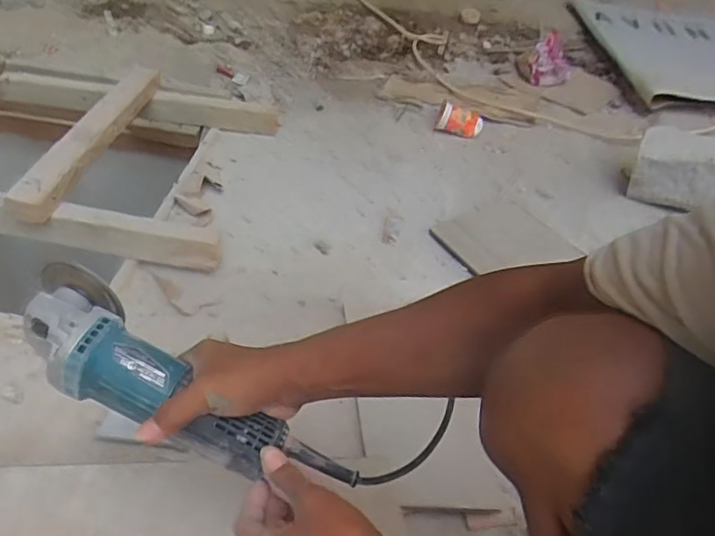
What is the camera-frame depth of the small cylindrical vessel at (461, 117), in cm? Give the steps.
Edge pixels: (438, 114), (482, 128)
True size across the view: about 10.6 cm
Size in the image = sqrt((482 - 438)^2 + (128 - 114)^2) = 46 px
Focal length: about 580 px
Distance = focal length * true size / size in the image = 580 * 10.6 / 46 = 133.7 cm
